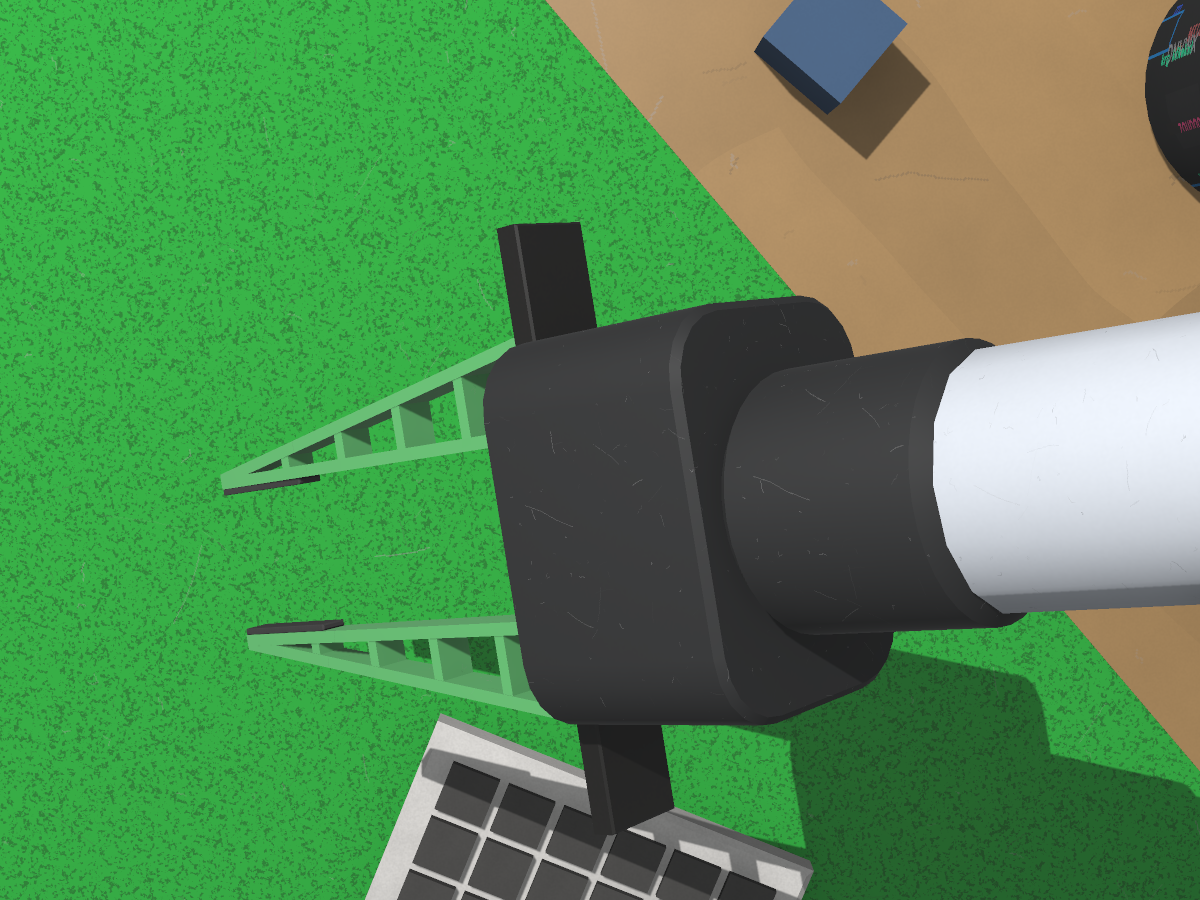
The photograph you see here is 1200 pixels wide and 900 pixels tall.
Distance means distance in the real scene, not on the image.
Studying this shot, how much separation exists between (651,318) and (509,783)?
266mm

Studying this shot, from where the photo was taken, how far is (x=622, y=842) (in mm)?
533

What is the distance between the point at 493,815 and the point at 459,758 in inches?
0.84

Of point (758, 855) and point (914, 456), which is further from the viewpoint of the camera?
point (758, 855)

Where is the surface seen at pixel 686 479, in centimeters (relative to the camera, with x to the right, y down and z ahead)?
(1.5, 0.5, 29.2)

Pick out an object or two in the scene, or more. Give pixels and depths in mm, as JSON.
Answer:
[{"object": "cube", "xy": [829, 45], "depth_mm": 498}]

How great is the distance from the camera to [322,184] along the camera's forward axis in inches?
20.97

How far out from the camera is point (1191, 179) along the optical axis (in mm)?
520

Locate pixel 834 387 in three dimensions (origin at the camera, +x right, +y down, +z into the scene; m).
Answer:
(0.040, -0.011, 0.286)

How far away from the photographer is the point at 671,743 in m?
0.548

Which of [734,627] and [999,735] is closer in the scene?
[734,627]

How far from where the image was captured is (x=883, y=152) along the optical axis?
531 millimetres

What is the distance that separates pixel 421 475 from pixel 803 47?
17.9 centimetres

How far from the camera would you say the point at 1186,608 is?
0.543m

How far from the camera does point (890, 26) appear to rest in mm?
498

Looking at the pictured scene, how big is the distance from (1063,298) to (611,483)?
10.98 inches

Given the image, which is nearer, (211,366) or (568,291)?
(568,291)

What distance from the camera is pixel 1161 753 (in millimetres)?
548
